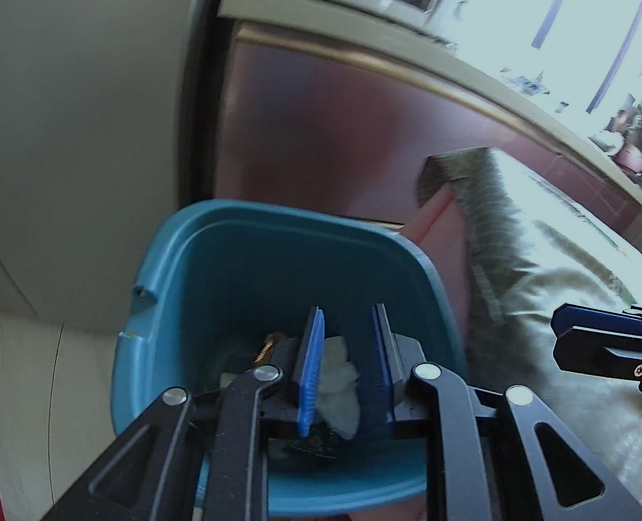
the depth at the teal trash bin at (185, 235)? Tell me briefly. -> Maybe 183 mm.
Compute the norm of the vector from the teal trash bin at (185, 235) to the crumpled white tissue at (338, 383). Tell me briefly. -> 184 mm
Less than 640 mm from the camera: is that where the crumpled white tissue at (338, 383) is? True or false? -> true
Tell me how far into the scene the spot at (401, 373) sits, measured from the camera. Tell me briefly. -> The depth is 80 mm.
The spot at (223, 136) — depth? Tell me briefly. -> About 432 mm from the camera.
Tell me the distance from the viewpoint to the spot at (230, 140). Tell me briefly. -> I'd say 439 mm.
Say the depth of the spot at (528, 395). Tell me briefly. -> 60 mm, roughly.
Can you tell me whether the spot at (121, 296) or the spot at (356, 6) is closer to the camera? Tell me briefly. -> Going with the spot at (356, 6).
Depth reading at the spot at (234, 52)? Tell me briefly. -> Roughly 328 mm.
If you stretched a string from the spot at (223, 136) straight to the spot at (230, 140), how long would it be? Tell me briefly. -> Around 13 mm.
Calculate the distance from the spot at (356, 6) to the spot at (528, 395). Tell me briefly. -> Straight line: 636 mm.
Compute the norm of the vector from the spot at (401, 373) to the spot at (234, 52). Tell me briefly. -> They're about 422 mm apart.
